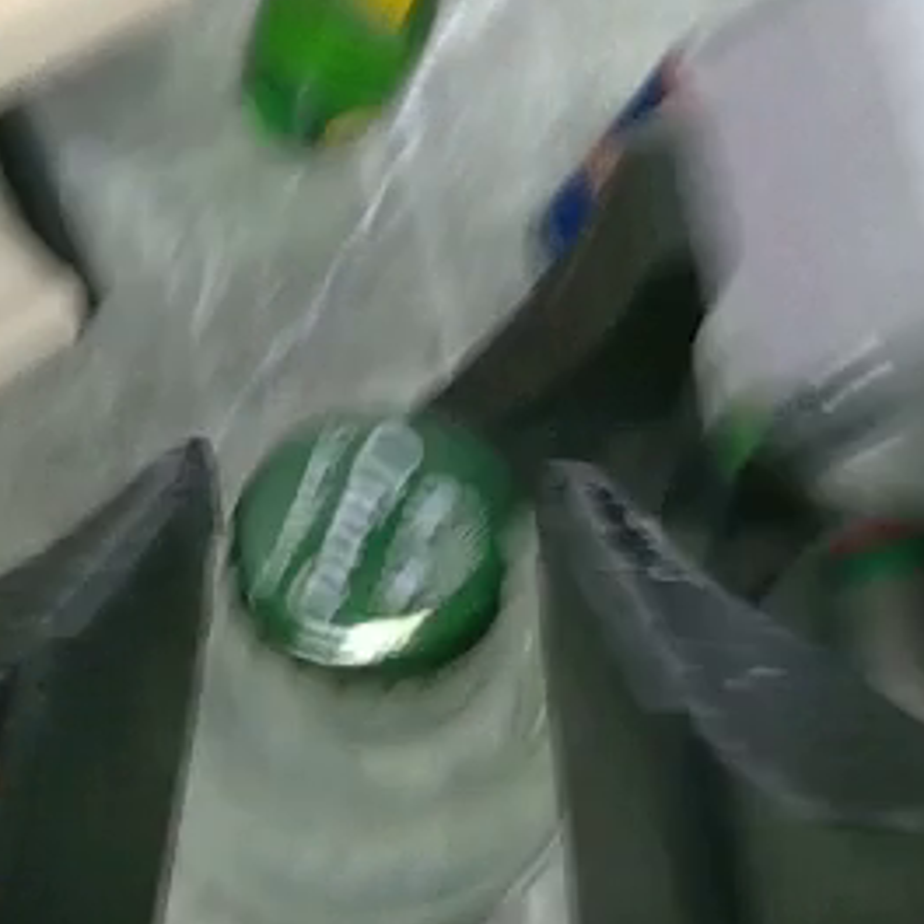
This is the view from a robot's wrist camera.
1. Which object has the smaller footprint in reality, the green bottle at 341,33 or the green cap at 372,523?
green cap
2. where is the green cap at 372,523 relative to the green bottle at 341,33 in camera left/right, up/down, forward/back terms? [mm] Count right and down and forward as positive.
[29, 129, -396]
